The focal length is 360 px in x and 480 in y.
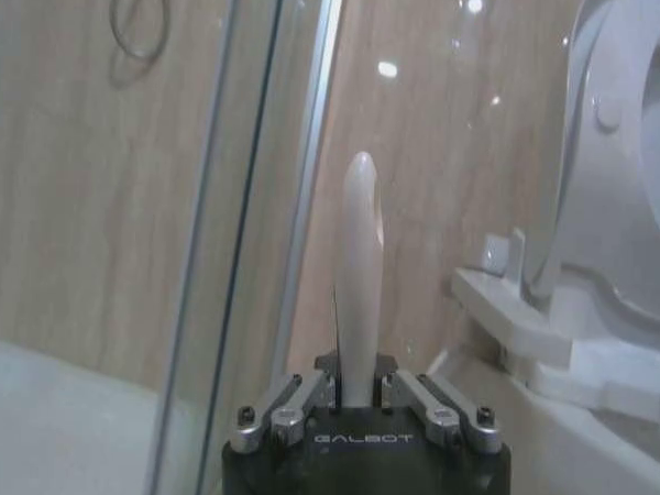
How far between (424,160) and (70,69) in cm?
92.3

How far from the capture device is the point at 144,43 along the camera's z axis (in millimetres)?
943

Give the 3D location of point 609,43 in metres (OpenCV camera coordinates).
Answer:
(0.406, -0.222, 0.503)

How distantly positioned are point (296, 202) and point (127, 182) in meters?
0.46

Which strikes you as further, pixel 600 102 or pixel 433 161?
pixel 433 161

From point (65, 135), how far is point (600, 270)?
1181mm

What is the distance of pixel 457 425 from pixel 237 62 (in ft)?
1.21

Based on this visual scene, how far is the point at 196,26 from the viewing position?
0.94m

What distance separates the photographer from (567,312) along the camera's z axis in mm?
524

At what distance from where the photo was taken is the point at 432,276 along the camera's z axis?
0.85 m

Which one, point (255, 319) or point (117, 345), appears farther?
point (117, 345)

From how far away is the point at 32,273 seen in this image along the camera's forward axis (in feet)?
3.00

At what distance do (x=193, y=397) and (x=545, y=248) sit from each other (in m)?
0.53

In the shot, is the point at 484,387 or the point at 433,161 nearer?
the point at 484,387

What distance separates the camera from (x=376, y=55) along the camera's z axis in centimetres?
88.8

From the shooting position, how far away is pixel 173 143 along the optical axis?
36.42 inches

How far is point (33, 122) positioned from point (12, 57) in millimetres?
140

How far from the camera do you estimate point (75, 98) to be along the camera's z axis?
93.9cm

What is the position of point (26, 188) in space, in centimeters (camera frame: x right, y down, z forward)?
(-77.0, -11.2, 92.7)

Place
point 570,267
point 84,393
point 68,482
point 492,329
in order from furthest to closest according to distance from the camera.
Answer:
1. point 84,393
2. point 68,482
3. point 570,267
4. point 492,329

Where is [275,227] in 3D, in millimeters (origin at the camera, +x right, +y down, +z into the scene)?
(-115, -32, 759)

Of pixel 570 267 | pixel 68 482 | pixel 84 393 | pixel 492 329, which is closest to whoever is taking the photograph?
pixel 492 329

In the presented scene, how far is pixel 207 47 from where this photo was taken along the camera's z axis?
0.93 m
